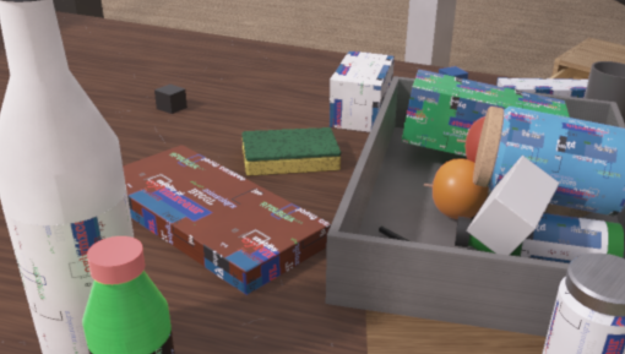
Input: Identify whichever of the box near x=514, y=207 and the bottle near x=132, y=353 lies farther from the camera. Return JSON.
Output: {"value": "box"}
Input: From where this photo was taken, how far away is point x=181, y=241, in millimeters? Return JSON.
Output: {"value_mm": 658}
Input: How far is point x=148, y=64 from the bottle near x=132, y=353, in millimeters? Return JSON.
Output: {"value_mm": 798}
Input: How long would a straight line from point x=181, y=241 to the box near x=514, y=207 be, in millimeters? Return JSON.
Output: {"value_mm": 322}
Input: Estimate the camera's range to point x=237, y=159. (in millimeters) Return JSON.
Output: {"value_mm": 838}
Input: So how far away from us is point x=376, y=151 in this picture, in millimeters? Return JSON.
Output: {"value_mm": 756}
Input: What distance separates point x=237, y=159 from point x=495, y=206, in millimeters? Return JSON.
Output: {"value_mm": 390}
